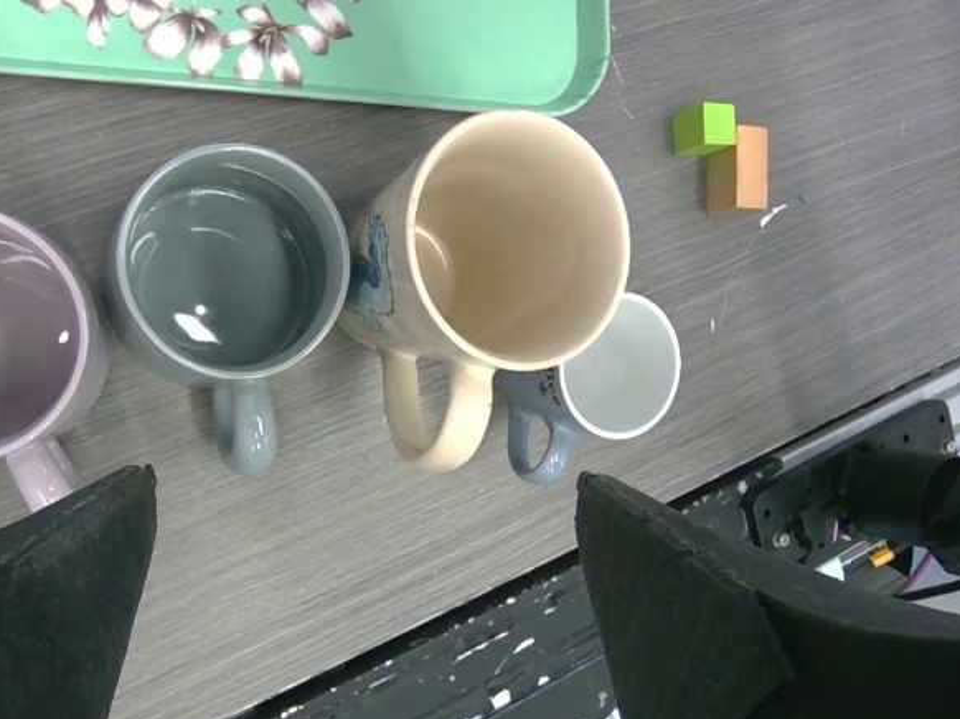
**Question:** In this wrist-cam shot, is the beige mug at <490, 238> on the left or the right side of the fingers?
**Answer:** Right

**Question:** From the wrist camera view, how far is the grey-blue textured mug at <228, 276> from the fingertips?
**Answer:** 22.8 centimetres

**Question:** how far ahead of the gripper tips is the green tray at <421, 53> along its axis
**Answer:** 30.5 centimetres

**Question:** Along the approach axis only, how far from the fingertips to the beige mug at <490, 238>?
**Answer:** 19.8 centimetres

**Question:** The green tray at <421, 53>, left of the hand or right of it?
**Answer:** Right

